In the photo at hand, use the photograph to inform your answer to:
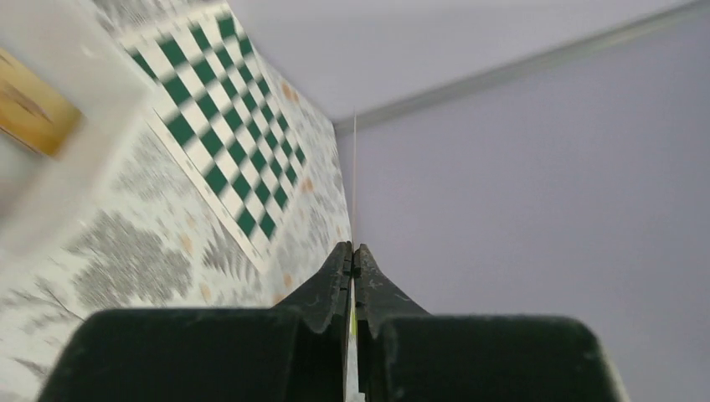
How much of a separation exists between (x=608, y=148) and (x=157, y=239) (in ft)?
2.817

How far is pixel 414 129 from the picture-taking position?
0.929 m

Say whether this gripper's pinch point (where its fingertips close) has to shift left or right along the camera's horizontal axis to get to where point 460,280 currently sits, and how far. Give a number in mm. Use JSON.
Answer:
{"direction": "right", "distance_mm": 241}

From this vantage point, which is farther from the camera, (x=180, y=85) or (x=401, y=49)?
(x=401, y=49)

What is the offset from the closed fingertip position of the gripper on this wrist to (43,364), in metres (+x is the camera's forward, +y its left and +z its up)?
(0.095, 0.212, -0.091)

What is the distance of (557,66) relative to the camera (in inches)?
32.82

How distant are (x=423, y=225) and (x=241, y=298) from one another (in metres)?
0.527

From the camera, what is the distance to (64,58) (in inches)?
10.24

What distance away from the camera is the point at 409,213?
89.4 centimetres

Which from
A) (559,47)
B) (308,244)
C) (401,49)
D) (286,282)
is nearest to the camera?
(286,282)

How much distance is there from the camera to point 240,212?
49.5 centimetres

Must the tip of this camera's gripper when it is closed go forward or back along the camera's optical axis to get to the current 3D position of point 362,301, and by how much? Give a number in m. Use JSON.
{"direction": "back", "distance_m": 0.064}

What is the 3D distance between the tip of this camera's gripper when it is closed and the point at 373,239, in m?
0.768

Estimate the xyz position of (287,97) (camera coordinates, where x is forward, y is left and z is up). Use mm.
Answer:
(745, 143, 222)

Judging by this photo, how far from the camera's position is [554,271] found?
2.501 ft

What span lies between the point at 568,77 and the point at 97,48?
896 mm

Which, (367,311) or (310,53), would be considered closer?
(367,311)

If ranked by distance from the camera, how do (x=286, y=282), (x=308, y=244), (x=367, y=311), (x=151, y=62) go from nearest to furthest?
(x=367, y=311)
(x=151, y=62)
(x=286, y=282)
(x=308, y=244)

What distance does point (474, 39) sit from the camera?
0.747 meters

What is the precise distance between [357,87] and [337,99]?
61 millimetres

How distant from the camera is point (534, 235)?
78.8 cm

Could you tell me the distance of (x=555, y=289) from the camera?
0.756 metres

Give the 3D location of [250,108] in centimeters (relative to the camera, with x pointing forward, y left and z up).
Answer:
(59.0, 17.4, 15.8)

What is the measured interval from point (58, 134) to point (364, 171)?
727 millimetres

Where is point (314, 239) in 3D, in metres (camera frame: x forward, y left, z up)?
(0.697, 0.082, -0.068)

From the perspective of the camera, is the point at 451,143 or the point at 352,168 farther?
the point at 352,168

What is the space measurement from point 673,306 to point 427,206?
513 millimetres
